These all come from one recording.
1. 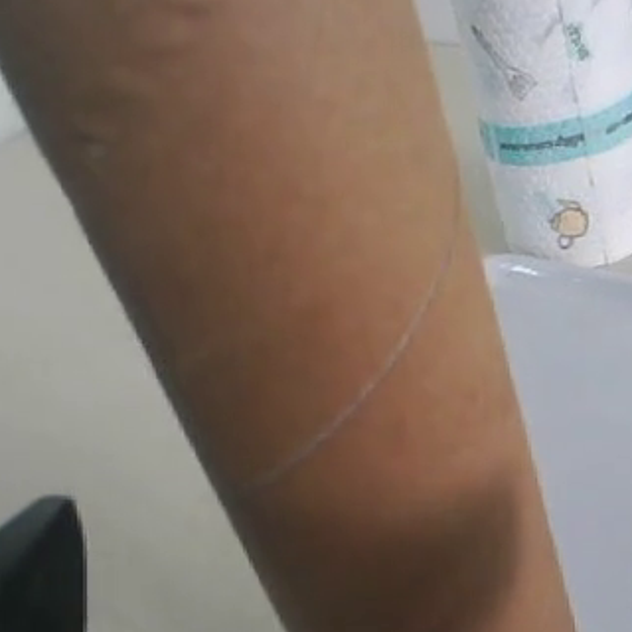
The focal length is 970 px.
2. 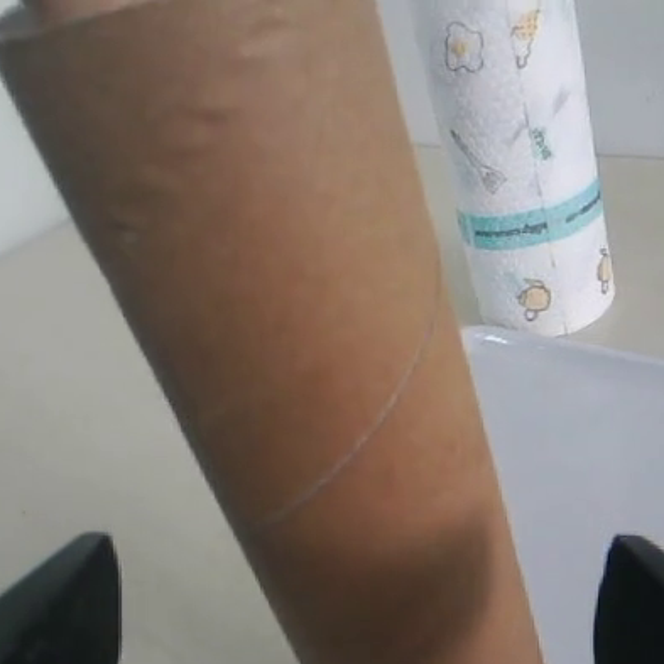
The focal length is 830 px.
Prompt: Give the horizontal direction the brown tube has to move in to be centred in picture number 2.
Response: Right

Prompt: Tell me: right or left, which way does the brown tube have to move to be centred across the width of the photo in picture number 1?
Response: Right

